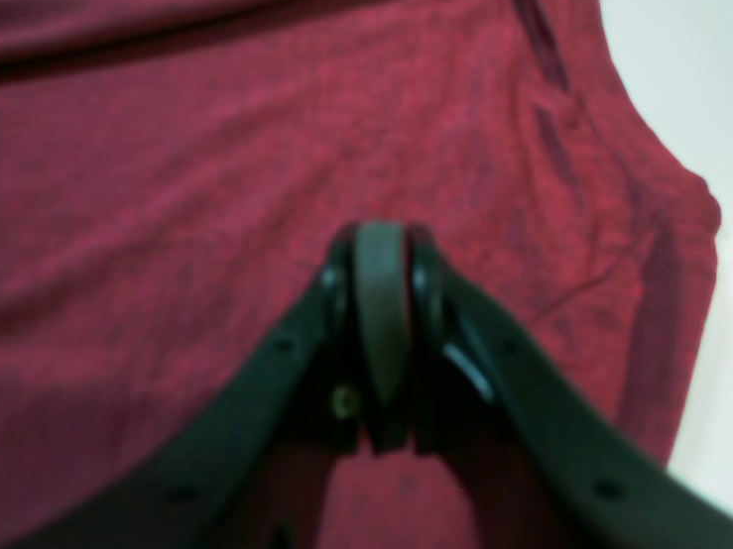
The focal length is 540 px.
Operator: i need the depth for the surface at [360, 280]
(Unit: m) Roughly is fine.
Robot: 0.10 meters
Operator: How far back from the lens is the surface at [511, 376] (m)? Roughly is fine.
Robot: 0.07 meters
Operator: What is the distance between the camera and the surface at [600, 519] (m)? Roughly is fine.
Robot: 0.05 meters
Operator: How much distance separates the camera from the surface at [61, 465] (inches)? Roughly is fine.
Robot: 6 inches
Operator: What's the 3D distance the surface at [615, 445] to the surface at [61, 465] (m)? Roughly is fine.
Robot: 0.14 meters
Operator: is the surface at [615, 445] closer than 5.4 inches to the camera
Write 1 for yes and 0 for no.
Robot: 1
